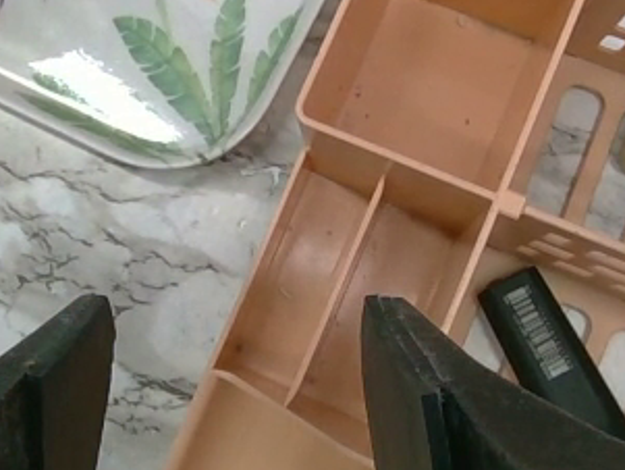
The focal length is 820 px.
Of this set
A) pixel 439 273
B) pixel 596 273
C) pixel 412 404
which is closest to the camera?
pixel 412 404

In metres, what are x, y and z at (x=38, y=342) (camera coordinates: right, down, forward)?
(-0.039, 0.015, 0.116)

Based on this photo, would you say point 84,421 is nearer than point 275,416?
Yes

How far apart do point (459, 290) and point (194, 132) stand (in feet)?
0.462

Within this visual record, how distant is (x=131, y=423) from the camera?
0.314 meters

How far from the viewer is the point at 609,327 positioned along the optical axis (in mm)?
305

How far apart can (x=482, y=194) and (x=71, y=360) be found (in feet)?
0.467

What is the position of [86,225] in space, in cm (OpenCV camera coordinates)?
(-9.0, -0.4, 32.3)

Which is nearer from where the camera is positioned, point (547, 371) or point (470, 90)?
point (547, 371)

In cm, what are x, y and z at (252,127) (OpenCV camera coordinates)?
(-2.4, -4.2, 32.3)

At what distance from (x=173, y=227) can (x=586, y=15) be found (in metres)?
0.169

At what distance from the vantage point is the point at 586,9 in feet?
0.894

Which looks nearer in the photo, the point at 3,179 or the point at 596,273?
the point at 596,273

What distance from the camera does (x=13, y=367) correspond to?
0.105 m

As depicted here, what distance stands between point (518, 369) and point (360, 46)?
129 millimetres

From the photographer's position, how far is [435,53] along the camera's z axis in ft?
1.052

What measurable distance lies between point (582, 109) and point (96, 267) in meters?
0.199

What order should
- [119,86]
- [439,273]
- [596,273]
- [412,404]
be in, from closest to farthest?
1. [412,404]
2. [596,273]
3. [439,273]
4. [119,86]

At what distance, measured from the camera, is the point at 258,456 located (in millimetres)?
284

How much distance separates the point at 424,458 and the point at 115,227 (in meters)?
0.246

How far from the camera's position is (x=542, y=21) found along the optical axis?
0.986 ft

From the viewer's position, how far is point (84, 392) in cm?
12.3

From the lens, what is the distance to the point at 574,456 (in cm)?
7.7
